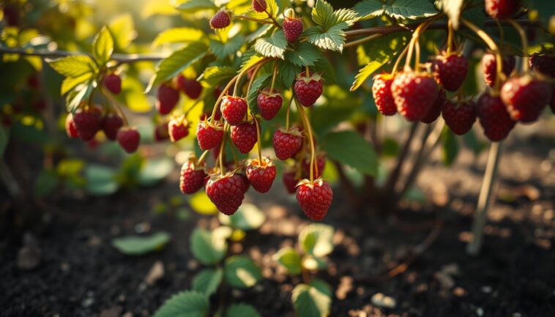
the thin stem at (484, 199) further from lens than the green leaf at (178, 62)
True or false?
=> True.
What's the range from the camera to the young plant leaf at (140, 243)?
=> ~40.8 cm.
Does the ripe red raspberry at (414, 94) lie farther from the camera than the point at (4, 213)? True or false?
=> False.
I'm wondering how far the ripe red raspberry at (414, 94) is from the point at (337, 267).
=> ~21.1 cm.
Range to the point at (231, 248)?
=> ~43.0 cm.
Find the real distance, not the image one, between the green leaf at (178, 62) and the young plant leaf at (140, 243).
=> ~18.2 cm.
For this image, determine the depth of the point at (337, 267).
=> ~40.1 cm.
